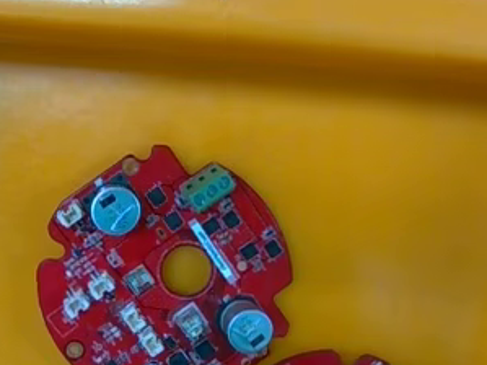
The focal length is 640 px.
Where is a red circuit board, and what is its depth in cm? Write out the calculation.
Pixel: (253, 251)
Edge pixels: (65, 355), (262, 200)
Apparent size = sqrt((262 - 65)^2 + (355 - 200)^2) = 251 px
True size: about 9.1 cm
Depth = focal length * true size / apparent size = 640 * 9.1 / 251 = 23.2 cm
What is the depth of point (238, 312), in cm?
22.5
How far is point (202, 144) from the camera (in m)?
0.23
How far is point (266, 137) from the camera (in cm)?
22.7
